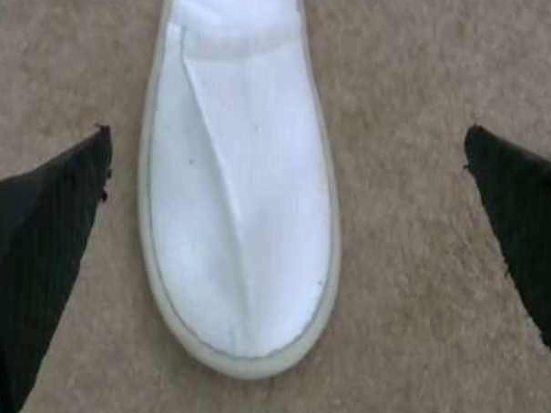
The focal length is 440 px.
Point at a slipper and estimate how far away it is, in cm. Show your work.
Position in the image: (236, 121)
Edge pixels: (144, 107), (317, 93)
Size in pixels = sqrt((317 - 144)**2 + (107 - 93)**2) = 174 px
Real size ~ 10.5 cm
Distance = focal length * real size / size in pixels = 440 * 10.5 / 174 = 26.6 cm
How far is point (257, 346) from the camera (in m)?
0.215
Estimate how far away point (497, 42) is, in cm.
33.6
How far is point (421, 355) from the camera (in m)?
0.251
